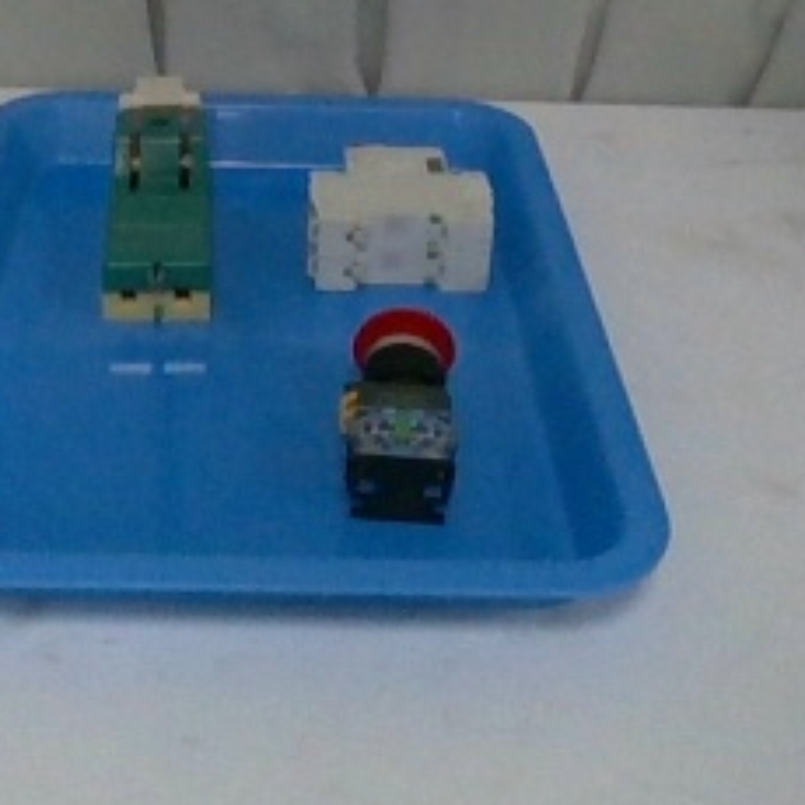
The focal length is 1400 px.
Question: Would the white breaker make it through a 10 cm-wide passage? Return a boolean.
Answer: true

